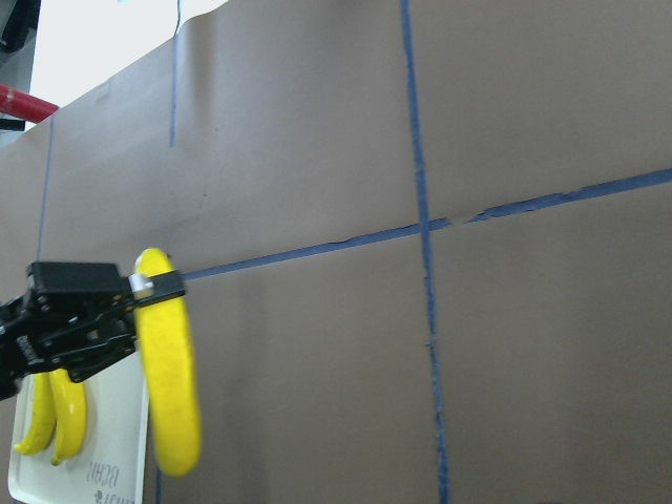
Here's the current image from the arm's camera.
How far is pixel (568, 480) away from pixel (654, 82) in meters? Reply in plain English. Looks like 0.313 meters.
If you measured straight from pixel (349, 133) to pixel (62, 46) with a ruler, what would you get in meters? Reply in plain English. approx 1.087 meters
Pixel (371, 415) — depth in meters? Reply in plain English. 0.470 meters.
